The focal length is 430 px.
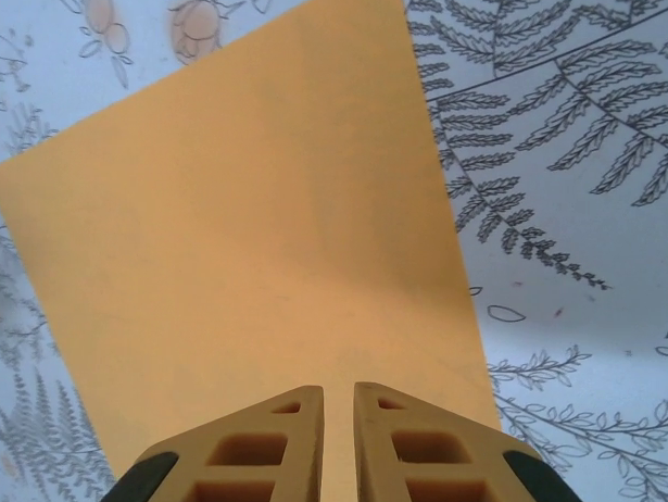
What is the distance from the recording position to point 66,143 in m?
0.16

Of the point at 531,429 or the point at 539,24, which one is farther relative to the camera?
the point at 531,429

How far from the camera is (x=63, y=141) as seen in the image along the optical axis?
0.16 meters

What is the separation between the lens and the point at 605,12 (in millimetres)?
80

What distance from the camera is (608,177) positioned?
8.7 cm

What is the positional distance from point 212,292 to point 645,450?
0.13m

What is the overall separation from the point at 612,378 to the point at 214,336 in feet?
0.40

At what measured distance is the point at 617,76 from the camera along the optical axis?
3.21 inches

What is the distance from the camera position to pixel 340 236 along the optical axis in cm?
11.9

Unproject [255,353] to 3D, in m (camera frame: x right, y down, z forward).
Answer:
(-0.027, 0.035, 0.147)

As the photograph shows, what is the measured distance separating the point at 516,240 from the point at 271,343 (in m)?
0.08

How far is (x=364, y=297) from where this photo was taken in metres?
0.12

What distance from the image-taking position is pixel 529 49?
0.09 m

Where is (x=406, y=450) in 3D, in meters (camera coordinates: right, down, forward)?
(0.013, 0.034, 0.073)

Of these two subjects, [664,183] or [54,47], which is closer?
[664,183]

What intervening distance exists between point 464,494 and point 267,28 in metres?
0.11

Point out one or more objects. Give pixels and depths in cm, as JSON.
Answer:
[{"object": "paper", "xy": [250, 218], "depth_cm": 13.1}]

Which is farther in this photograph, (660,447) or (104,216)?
(104,216)
